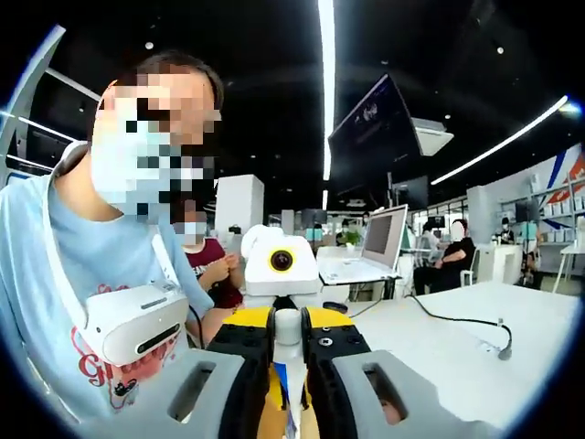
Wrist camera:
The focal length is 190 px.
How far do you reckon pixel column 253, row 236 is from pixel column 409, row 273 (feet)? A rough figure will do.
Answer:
7
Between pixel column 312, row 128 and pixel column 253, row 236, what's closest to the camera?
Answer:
pixel column 253, row 236
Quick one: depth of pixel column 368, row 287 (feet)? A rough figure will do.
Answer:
7
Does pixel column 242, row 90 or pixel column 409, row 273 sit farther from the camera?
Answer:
pixel column 242, row 90
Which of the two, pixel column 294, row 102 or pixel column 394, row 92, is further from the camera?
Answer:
pixel column 294, row 102
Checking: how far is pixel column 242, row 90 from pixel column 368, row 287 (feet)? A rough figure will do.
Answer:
11
